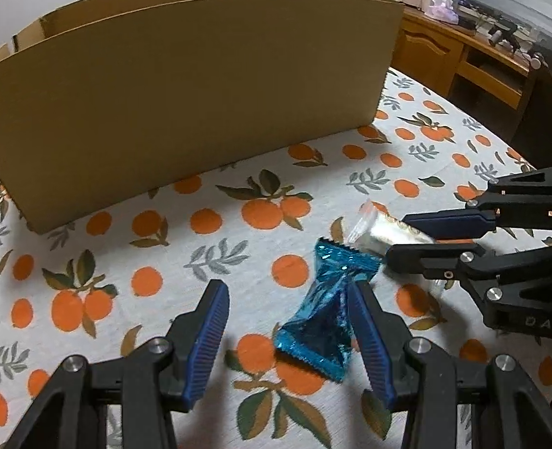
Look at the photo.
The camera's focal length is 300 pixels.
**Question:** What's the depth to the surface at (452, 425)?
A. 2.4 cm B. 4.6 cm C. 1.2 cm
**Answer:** B.

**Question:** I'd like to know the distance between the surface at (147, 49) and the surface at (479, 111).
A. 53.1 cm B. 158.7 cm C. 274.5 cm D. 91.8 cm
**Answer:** B.

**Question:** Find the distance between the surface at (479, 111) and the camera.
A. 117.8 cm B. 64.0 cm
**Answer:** A.

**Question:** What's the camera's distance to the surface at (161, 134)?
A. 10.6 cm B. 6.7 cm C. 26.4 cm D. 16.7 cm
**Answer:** D.

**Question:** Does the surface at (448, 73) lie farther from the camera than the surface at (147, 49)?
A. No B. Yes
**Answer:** B.

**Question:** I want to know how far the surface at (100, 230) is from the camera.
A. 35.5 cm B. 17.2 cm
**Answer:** B.

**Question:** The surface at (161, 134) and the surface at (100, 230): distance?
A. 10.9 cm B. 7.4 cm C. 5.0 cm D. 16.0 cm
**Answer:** B.

